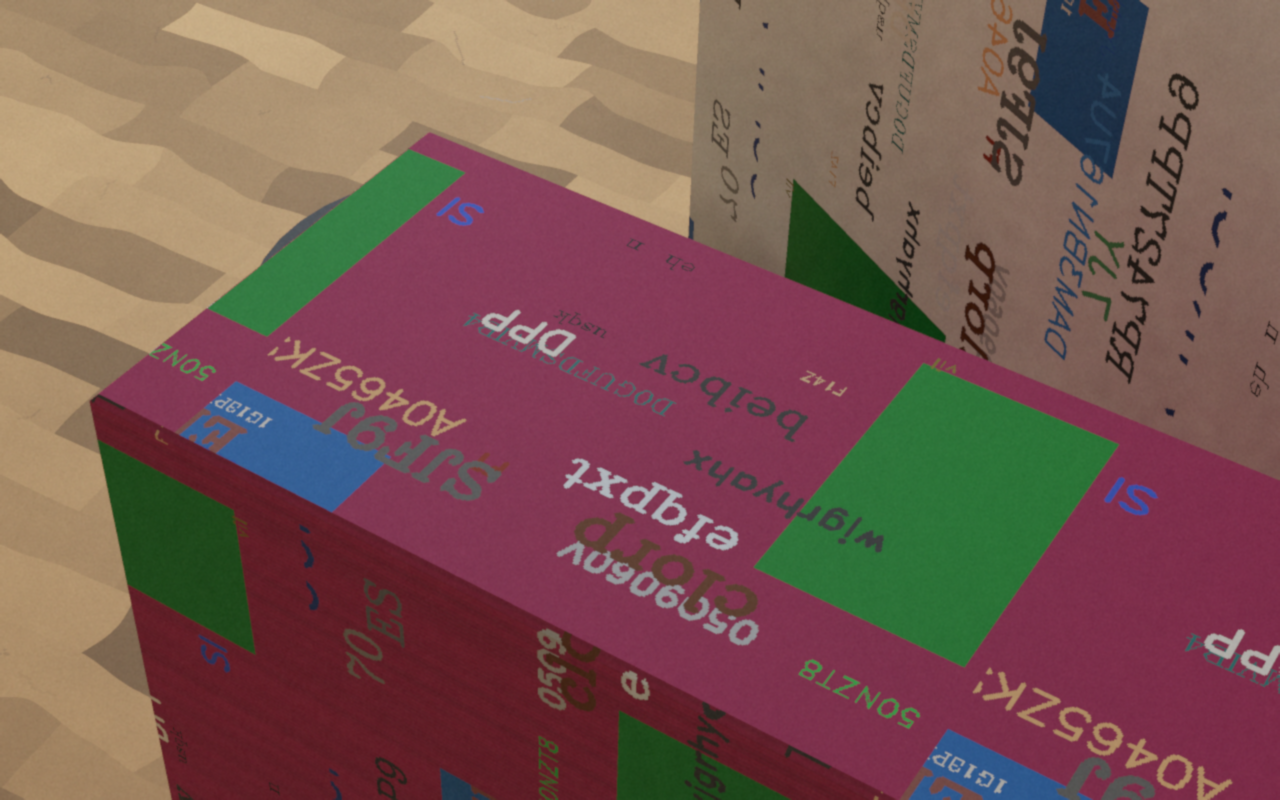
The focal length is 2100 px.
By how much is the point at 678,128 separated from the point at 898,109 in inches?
8.94

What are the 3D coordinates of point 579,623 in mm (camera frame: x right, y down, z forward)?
(-6, 21, 201)

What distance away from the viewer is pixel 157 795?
0.410m

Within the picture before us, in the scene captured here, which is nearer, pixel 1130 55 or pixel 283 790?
pixel 283 790

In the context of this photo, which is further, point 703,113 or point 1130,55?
point 703,113

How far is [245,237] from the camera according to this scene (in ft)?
1.773

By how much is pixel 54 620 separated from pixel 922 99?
0.217m

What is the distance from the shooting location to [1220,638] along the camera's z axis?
20.1 cm

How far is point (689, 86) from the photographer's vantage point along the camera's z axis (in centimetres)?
59.6

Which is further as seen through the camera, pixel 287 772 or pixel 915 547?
pixel 287 772

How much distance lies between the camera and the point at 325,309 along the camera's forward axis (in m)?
0.234

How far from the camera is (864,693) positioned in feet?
0.641

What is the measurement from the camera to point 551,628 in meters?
0.201

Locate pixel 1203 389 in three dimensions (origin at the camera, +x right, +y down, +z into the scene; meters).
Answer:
(0.082, -0.002, 0.306)

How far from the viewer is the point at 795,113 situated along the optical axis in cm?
39.1

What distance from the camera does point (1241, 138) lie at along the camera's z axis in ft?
0.923

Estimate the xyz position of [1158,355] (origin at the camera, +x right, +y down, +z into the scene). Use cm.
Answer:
(7.7, -0.7, 31.3)

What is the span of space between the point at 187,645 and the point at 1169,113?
0.499ft

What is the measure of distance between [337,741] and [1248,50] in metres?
0.146

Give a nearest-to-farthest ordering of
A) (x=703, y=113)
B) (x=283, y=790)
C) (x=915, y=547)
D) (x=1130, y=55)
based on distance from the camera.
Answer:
(x=915, y=547) → (x=283, y=790) → (x=1130, y=55) → (x=703, y=113)

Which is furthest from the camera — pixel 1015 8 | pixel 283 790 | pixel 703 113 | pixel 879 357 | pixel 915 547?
pixel 703 113

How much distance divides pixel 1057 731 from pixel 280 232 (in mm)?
381

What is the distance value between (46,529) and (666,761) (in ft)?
0.960
